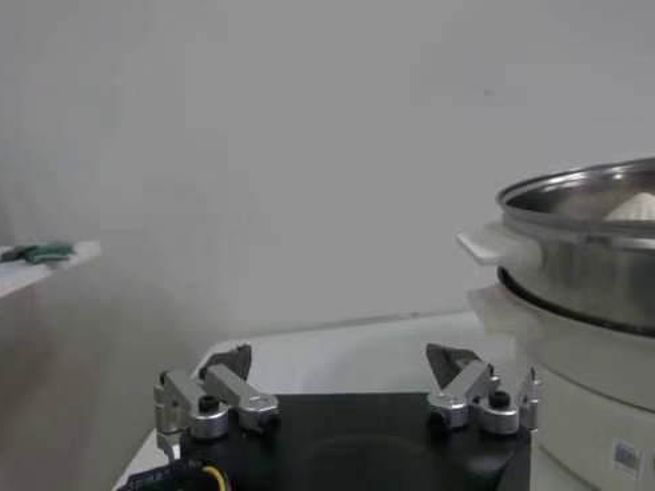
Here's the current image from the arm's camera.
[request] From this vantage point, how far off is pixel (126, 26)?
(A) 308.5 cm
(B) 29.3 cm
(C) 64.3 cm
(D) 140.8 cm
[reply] C
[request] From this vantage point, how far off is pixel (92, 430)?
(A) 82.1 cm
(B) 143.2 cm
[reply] A
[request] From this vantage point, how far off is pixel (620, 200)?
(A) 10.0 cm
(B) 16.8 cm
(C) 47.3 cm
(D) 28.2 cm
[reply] C
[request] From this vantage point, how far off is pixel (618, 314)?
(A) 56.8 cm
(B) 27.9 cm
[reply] B
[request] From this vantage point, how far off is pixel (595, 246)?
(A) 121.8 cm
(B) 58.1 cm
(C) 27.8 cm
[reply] C
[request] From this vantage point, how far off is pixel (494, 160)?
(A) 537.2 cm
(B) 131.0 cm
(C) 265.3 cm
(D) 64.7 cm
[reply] D
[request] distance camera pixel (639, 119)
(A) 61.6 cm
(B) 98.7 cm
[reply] A
